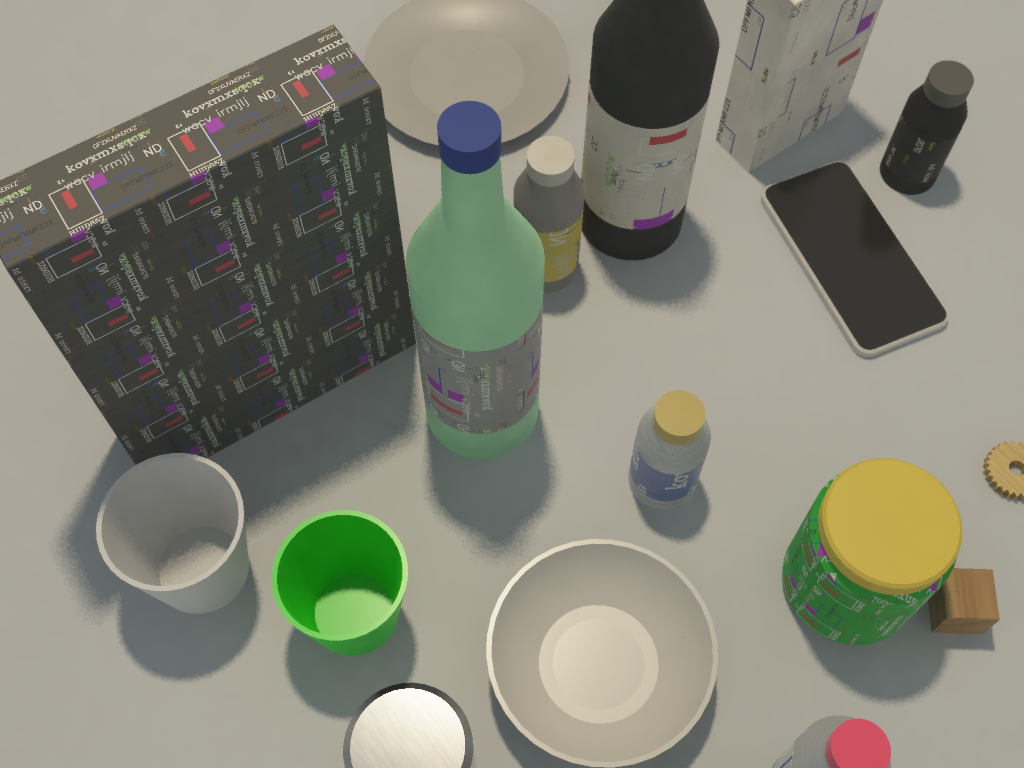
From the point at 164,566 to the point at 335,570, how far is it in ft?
0.362

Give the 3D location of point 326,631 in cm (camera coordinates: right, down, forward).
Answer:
(-11.5, 15.3, 79.1)

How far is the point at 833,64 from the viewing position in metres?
0.901

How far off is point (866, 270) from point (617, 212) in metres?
0.186

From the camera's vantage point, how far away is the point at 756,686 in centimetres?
78.0

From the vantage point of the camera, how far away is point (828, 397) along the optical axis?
0.869 m

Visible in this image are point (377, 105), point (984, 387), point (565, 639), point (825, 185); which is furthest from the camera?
point (825, 185)

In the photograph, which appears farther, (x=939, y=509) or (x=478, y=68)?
(x=478, y=68)

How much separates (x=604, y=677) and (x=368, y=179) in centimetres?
32.9

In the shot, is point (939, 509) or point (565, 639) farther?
point (565, 639)

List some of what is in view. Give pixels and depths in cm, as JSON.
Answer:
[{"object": "bottle", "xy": [927, 129], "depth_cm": 88.0}]

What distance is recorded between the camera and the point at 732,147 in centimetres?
95.2

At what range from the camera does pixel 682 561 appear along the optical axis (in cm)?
81.6

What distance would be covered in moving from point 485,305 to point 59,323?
0.218 metres

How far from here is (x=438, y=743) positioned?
0.645m

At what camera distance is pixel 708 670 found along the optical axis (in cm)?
75.0

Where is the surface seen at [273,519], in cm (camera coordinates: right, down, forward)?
(-15.4, 8.8, 82.9)

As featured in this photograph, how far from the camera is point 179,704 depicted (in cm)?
77.5
